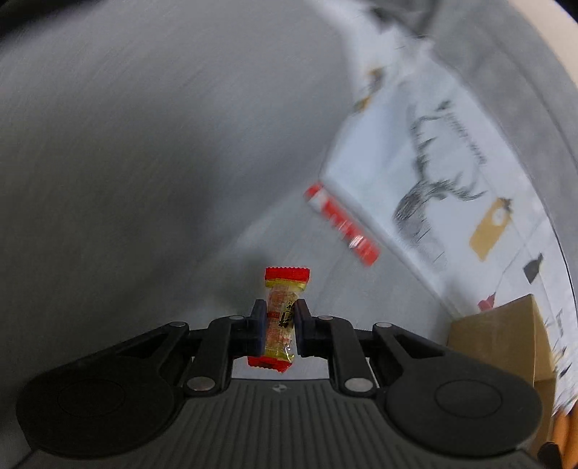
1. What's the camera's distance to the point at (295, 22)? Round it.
11 cm
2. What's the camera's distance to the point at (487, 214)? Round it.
37 cm
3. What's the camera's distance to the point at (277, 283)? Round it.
16 cm
